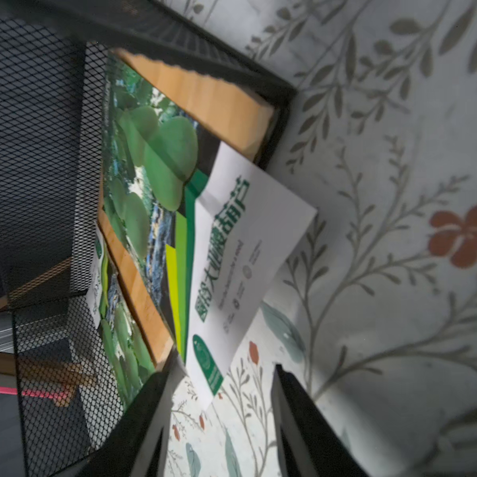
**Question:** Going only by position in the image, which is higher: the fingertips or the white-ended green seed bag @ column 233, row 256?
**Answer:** In the image, the white-ended green seed bag @ column 233, row 256 appears higher than the fingertips.

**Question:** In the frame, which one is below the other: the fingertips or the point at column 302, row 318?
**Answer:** The fingertips appear below the point at column 302, row 318 in the frame.

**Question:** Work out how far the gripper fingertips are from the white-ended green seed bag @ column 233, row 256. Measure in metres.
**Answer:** Around 0.043 m, I'd say.

